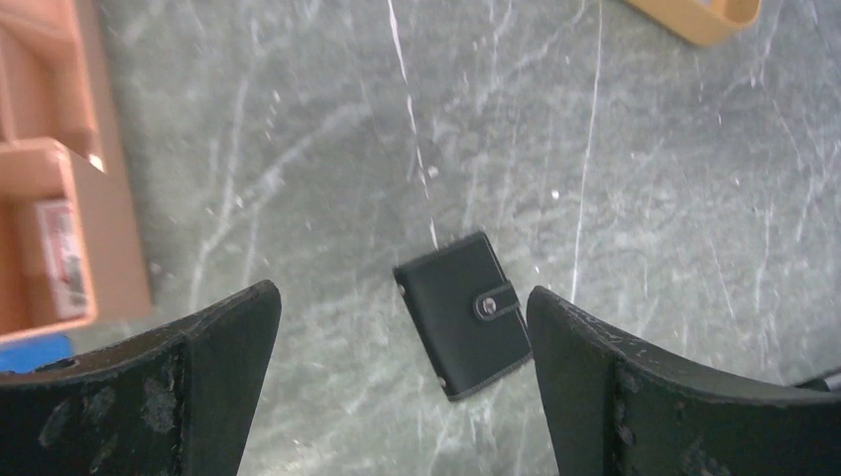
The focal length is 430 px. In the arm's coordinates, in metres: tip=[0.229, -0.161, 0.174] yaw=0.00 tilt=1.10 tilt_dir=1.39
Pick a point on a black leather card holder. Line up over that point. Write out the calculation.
Black leather card holder: at (456, 290)
Spot straight below the gripper: (335, 304)
Gap right in the image: about 0.084 m
Gap up in the image: about 0.012 m
Image right, in the arm's axes = (cos(yaw), sin(yaw)) = (cos(0.00), sin(0.00)) = (1.000, 0.000)
Image up, in the arm's axes = (-sin(yaw), cos(yaw)) = (0.000, 1.000)
Move = gap right * image right + gap up * image up = 0.084 * (1.000, 0.000) + 0.012 * (0.000, 1.000) = (0.084, 0.012) m
Target = tip + move = (0.229, -0.161) + (0.084, 0.012) = (0.313, -0.149) m
Length of the move = sqrt(0.084^2 + 0.012^2) = 0.085 m
Lined up before moving (within 0.02 m)? 0.085 >= 0.02, so no
